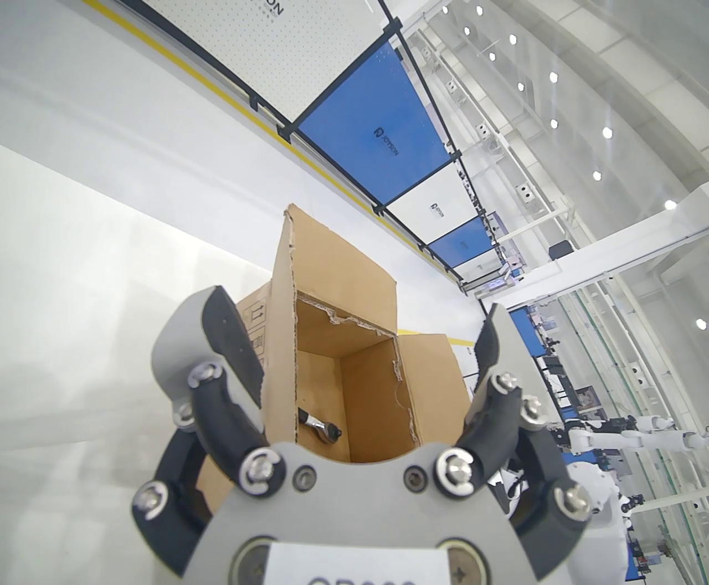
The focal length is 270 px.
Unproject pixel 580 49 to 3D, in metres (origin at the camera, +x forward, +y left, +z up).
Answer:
(6.014, -5.625, 6.279)

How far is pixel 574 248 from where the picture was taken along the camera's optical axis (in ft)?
20.581

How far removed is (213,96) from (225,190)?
769 mm

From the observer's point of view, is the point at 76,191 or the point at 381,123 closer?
the point at 76,191

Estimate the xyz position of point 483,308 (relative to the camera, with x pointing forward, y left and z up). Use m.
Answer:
(7.197, -3.330, -0.442)

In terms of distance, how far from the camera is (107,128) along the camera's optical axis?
3.184ft

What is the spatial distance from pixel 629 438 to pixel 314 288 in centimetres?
215.6

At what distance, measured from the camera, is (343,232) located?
7.812ft

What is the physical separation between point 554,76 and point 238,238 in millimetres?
10026

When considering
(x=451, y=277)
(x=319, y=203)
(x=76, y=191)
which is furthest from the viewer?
(x=451, y=277)

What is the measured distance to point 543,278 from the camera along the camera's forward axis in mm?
6323

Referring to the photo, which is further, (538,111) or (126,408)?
(538,111)

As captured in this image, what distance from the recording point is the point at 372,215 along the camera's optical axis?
10.543 feet

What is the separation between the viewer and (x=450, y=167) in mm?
2941

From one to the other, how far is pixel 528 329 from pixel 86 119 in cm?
837.5

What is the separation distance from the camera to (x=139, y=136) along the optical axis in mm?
1080

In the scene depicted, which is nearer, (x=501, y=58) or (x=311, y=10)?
(x=311, y=10)

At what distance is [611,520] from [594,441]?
163.6cm

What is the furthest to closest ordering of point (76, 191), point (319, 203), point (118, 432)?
point (319, 203), point (76, 191), point (118, 432)

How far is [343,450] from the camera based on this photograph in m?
0.498

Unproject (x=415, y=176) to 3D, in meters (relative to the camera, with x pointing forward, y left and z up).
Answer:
(2.969, -0.610, 1.311)

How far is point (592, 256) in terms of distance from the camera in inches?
225.52

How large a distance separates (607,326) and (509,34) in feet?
29.300
